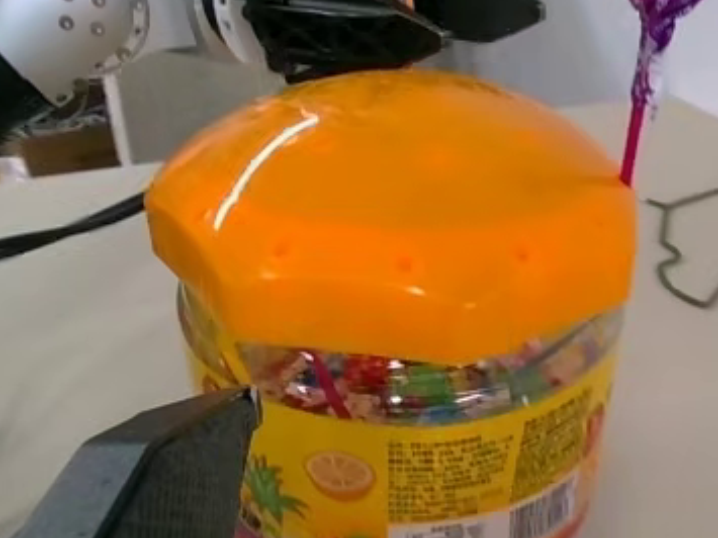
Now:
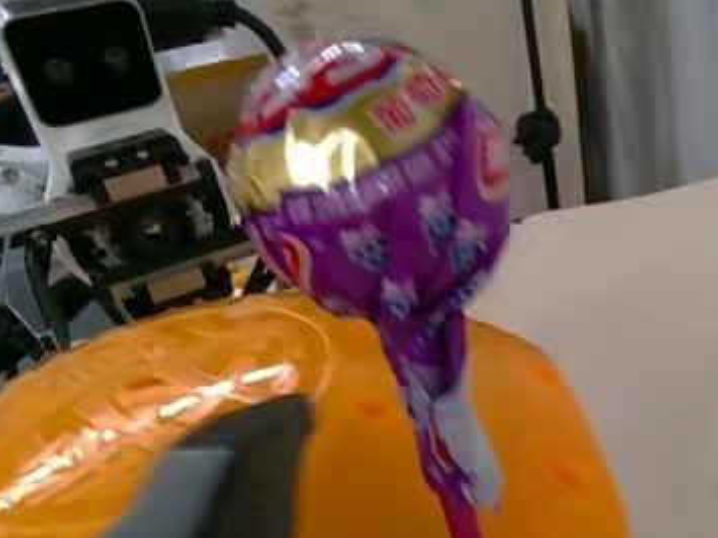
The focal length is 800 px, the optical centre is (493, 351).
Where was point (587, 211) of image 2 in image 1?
hidden
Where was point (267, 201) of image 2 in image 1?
moved
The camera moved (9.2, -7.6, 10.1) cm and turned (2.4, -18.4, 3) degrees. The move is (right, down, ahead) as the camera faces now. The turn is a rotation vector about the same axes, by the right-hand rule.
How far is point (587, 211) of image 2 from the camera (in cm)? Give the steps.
Match in image 1: hidden, so can't triangulate
Depth by eye ≈ 74.1 cm
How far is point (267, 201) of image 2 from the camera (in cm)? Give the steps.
Match in image 1: it moved, so can't triangulate
Depth by eye ≈ 8.2 cm
